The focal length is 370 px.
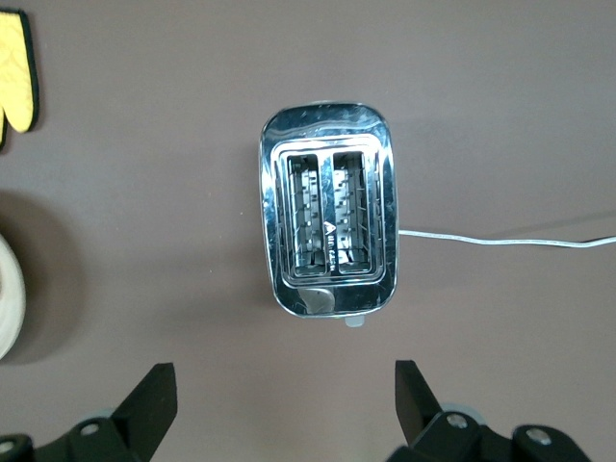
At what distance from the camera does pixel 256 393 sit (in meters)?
0.65

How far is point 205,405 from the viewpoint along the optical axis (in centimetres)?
65.0

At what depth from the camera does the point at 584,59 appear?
0.57m

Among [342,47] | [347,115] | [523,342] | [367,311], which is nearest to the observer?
[347,115]

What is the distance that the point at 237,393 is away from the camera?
2.119 ft

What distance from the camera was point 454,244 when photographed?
0.61 meters

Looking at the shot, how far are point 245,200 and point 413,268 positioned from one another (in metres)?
0.29

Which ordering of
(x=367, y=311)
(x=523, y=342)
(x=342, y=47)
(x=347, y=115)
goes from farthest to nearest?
(x=523, y=342), (x=342, y=47), (x=367, y=311), (x=347, y=115)

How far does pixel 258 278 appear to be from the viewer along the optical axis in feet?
2.03

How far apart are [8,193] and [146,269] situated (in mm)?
258

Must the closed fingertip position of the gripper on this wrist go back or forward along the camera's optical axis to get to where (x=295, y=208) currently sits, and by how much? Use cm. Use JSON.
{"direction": "forward", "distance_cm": 27.0}

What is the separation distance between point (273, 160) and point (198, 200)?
23.4 cm

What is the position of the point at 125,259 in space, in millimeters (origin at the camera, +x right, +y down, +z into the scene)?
(-309, 45, 620)

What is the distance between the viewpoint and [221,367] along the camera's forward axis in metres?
0.64

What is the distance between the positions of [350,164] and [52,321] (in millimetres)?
582

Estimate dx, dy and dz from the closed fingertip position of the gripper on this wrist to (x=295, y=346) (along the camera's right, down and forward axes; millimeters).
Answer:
(-15, 135, 470)

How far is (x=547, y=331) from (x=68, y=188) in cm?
83.0

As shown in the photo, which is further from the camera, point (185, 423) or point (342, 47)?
point (185, 423)

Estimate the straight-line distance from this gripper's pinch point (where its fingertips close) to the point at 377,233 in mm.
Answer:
287

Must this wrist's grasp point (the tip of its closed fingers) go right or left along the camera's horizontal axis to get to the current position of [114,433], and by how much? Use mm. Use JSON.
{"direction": "left", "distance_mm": 45}

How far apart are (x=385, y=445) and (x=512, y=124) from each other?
0.58 meters

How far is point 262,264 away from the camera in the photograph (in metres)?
0.62

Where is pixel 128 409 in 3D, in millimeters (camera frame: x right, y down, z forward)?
(-56, 55, 114)

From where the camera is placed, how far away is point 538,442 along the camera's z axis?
0.09 metres

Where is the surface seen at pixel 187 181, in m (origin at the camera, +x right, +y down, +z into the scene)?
(-0.199, -0.083, 0.601)

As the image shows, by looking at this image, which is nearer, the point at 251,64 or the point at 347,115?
the point at 347,115

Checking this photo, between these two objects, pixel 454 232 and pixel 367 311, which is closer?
pixel 367 311
